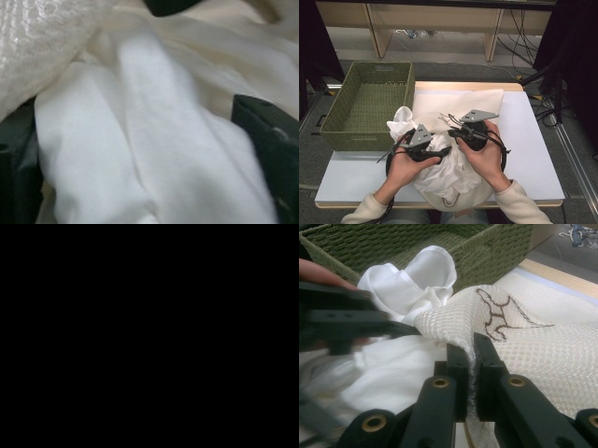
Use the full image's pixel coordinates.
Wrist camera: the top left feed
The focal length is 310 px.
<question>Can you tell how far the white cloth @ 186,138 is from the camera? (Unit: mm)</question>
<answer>80 mm.</answer>
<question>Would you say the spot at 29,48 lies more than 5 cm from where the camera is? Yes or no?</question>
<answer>Yes.</answer>
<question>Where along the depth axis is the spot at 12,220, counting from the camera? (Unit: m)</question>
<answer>0.070 m.</answer>
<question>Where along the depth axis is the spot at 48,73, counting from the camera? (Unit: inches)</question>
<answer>3.4 in.</answer>
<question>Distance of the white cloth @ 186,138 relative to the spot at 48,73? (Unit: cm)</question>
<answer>4.2 cm.</answer>
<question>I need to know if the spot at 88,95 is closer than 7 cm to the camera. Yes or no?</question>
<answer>No.</answer>
